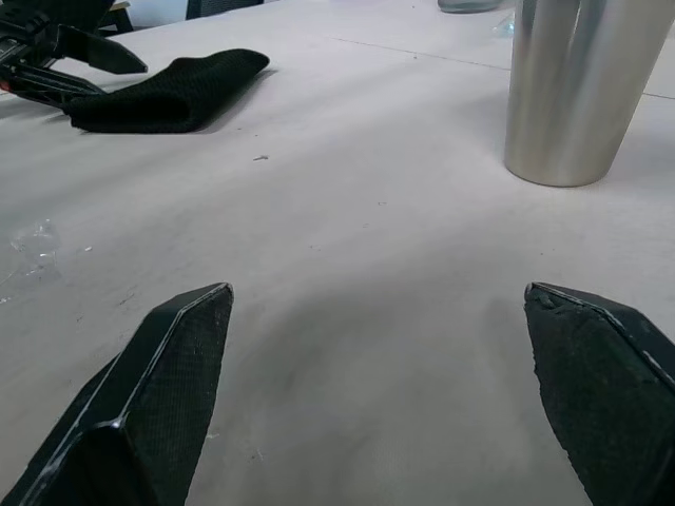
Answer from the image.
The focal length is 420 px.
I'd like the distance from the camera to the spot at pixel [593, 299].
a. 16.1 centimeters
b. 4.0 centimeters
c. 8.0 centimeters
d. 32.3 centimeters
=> c
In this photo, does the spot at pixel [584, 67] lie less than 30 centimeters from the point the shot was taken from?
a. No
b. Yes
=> b
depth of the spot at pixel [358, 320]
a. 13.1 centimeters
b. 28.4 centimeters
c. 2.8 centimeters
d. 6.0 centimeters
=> a
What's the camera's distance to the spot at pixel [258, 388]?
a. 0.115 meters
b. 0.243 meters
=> a
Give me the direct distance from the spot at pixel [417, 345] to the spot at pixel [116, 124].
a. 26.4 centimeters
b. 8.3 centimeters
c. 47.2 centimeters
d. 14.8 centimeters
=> a
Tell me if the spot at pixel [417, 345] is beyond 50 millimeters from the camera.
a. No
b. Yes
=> b
